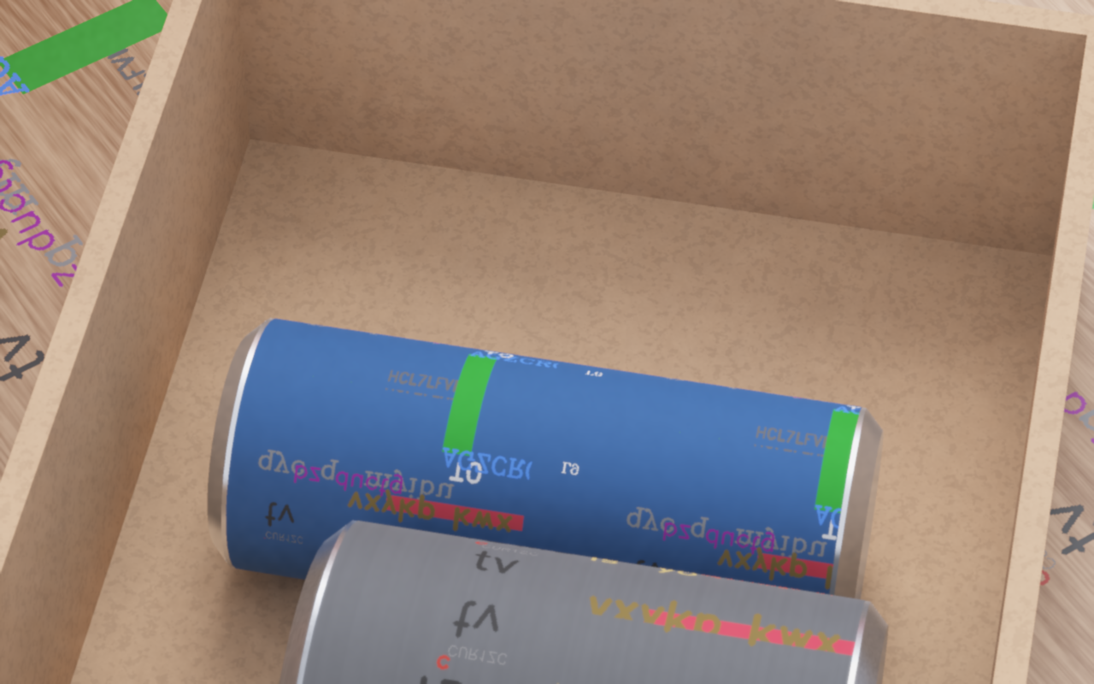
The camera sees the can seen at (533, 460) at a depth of 78 centimetres.
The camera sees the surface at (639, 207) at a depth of 89 centimetres.
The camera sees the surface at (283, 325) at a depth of 80 centimetres.
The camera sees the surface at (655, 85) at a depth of 86 centimetres.
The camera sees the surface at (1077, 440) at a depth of 85 centimetres.
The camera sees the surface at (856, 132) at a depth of 86 centimetres.
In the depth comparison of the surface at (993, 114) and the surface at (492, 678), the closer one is the surface at (492, 678).
